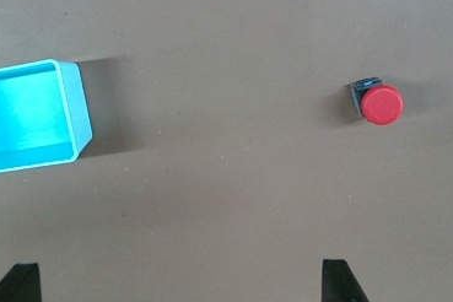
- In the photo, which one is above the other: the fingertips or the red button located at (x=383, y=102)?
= the red button located at (x=383, y=102)
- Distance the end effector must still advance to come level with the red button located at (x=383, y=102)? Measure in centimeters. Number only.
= 28.8
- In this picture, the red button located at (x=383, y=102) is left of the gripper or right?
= right
